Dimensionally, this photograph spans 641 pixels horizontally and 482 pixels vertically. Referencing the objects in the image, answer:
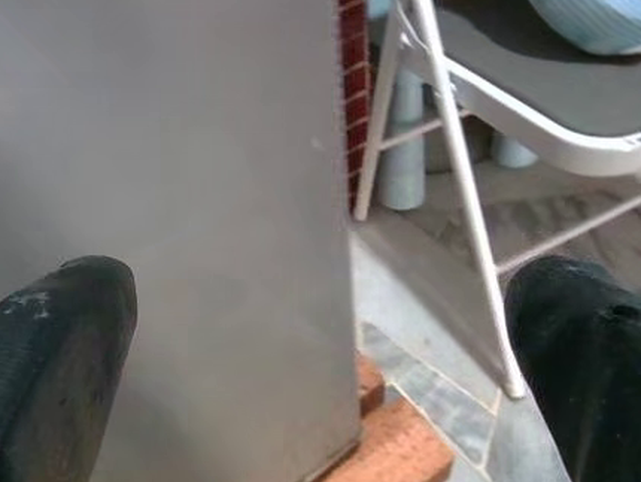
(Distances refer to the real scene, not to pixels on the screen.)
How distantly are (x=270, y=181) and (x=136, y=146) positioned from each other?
83mm

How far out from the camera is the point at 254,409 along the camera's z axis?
43.6 centimetres

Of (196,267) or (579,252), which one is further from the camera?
(579,252)

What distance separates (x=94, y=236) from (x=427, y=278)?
0.819 m

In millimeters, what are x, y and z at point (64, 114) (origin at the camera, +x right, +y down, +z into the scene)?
(-93, -46, 217)

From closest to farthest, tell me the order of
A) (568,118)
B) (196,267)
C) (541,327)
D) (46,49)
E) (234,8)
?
(541,327) → (46,49) → (234,8) → (196,267) → (568,118)

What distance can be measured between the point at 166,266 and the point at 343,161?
0.389 feet

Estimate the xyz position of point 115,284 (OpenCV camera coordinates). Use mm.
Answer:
(-32, 7, 93)

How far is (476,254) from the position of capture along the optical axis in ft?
2.639

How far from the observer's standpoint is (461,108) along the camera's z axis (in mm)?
743

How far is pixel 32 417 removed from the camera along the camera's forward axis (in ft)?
0.198

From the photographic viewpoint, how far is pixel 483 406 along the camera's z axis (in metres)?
0.871

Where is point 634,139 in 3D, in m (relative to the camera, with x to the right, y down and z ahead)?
(0.303, -0.098, 0.606)

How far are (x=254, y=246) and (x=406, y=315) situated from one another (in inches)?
26.71

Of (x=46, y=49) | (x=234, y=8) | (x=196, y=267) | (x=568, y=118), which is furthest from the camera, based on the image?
(x=568, y=118)

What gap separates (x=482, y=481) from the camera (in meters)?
0.804

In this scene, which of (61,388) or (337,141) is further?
(337,141)

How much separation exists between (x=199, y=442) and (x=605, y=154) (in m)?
0.466

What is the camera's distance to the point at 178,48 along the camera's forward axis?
233mm

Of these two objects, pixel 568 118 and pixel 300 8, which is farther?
pixel 568 118

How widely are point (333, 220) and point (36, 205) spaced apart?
185 mm

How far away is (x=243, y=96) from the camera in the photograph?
0.879 ft

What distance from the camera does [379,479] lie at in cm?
62.0
